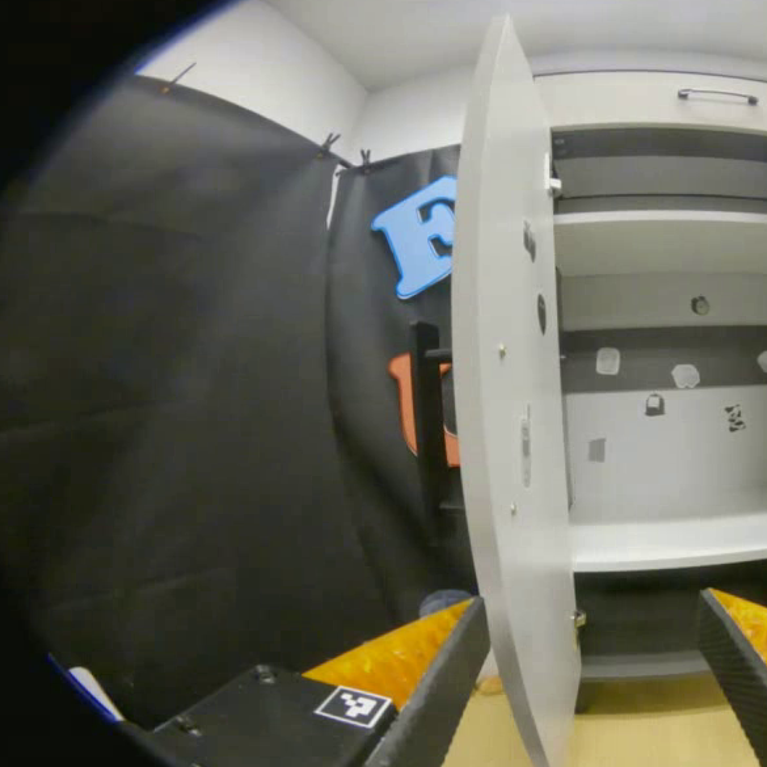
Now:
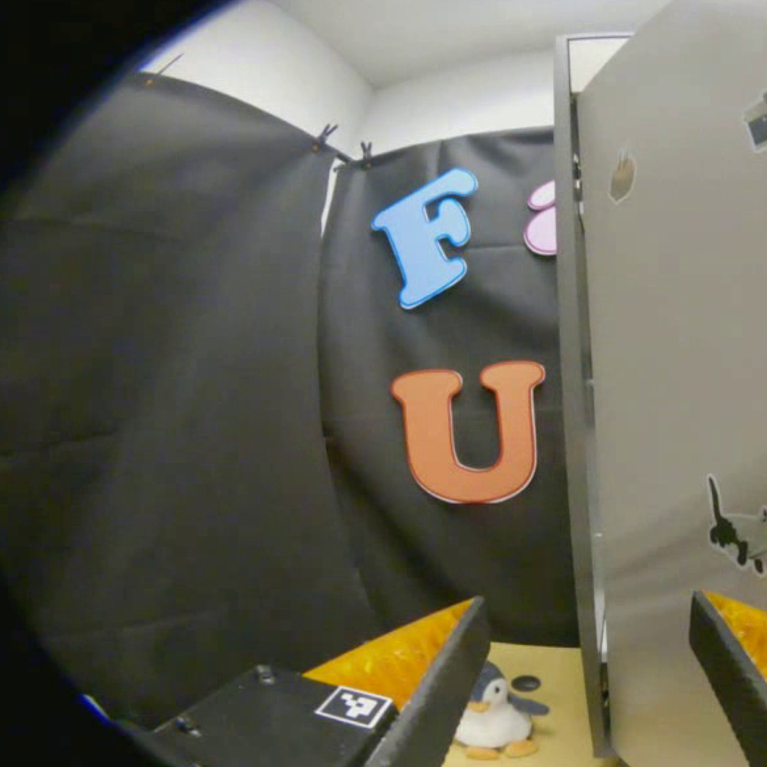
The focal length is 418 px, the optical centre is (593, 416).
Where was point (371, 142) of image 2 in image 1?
[370, 149]
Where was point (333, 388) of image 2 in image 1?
[338, 370]
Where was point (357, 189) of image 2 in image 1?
[357, 192]
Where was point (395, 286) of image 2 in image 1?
[392, 279]
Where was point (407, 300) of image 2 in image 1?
[402, 292]
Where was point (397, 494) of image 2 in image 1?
[395, 464]
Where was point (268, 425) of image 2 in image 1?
[282, 400]
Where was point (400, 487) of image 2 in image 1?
[397, 456]
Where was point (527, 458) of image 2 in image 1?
hidden
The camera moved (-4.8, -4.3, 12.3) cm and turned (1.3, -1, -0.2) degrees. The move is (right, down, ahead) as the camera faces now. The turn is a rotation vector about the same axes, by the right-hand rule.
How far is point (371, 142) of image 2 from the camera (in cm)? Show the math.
Match in image 1: (370, 149)
Lens distortion: too large to triangulate
Depth ≈ 77.3 cm
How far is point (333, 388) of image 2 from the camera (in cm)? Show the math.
Match in image 1: (338, 370)
Lens distortion: too large to triangulate
Depth ≈ 82.0 cm
